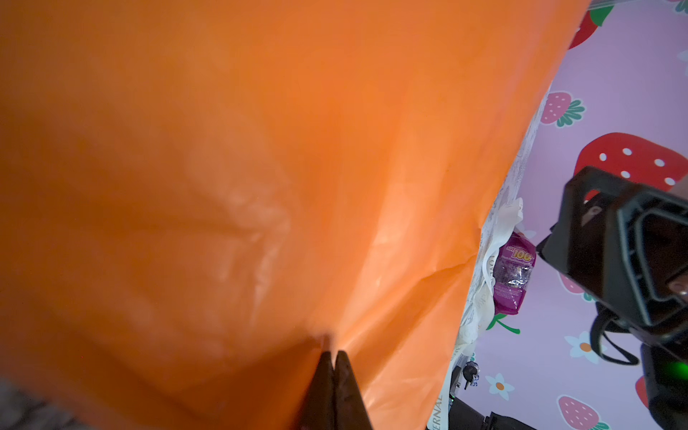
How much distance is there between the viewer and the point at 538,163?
21.86 inches

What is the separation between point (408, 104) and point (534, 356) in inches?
30.44

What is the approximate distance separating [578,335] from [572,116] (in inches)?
17.73

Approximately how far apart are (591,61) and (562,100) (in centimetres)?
7.5

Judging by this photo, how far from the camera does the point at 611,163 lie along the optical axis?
1.596ft

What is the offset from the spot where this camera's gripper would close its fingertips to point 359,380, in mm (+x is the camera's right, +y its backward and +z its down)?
(12, -13, 14)

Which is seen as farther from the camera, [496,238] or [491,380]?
[491,380]

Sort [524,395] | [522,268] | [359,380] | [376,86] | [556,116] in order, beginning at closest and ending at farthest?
[376,86] < [359,380] < [522,268] < [556,116] < [524,395]

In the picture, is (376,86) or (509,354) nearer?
(376,86)

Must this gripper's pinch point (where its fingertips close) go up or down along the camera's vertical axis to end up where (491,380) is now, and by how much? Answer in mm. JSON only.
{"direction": "down", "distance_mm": 342}

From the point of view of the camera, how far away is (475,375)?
577 millimetres

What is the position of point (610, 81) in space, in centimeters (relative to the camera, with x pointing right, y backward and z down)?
(55.3, -48.1, -26.8)

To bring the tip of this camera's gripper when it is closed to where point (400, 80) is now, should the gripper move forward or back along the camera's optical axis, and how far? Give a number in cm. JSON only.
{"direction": "back", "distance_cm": 3.2}

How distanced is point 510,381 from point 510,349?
78 mm

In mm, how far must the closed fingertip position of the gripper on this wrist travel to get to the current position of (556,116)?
715

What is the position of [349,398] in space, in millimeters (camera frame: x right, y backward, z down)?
(4, -68, 46)

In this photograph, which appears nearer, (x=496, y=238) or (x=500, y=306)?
(x=496, y=238)

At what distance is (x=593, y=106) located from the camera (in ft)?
1.628

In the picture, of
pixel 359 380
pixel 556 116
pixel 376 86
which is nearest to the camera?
pixel 376 86

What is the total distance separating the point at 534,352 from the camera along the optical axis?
0.584 metres

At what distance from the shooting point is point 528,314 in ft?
1.926

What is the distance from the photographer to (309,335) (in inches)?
3.48

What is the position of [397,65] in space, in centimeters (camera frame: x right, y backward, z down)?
(1.6, -6.0, -3.7)

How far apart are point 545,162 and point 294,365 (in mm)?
704

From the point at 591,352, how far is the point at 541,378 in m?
0.120

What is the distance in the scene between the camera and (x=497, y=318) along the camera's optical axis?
0.629 meters

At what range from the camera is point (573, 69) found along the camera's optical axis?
512 mm
